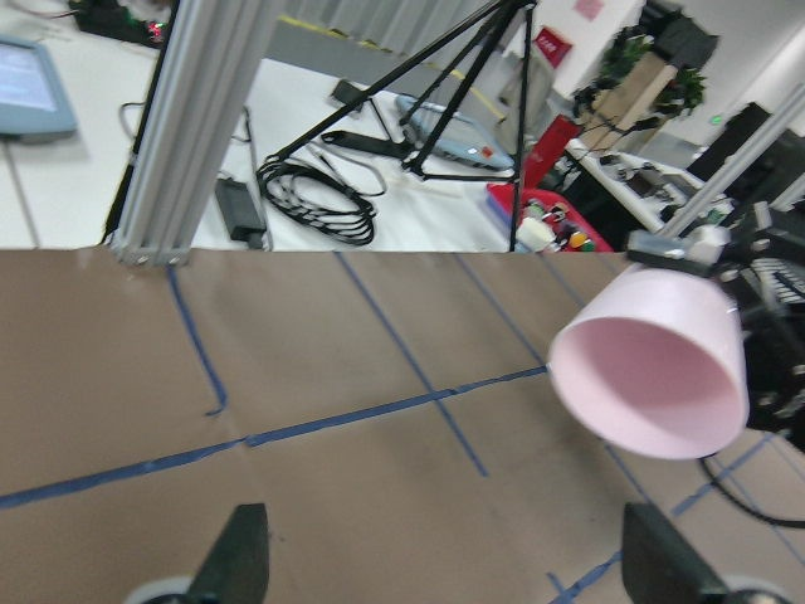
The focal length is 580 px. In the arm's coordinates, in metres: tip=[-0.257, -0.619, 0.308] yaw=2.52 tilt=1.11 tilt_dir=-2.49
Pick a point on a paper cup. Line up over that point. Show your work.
Paper cup: at (647, 368)
Where the gripper would land: below the image
Gap right in the image ≈ 0.119 m
Gap up in the image ≈ 0.114 m
Image right, in the arm's axes = (cos(yaw), sin(yaw)) = (cos(2.52), sin(2.52)) = (-0.813, 0.582)
Image up, in the arm's axes = (-sin(yaw), cos(yaw)) = (-0.582, -0.813)
Move = gap right × image right + gap up × image up = 0.119 × (-0.813, 0.582) + 0.114 × (-0.582, -0.813) = (-0.163, -0.023) m
Target = tip + move = (-0.257, -0.619) + (-0.163, -0.023) = (-0.420, -0.642) m
Length of the move = √((-0.163)² + (-0.023)²) = 0.165 m
Lined up already (within 0.02 m)? 0.165 ≥ 0.02, so no
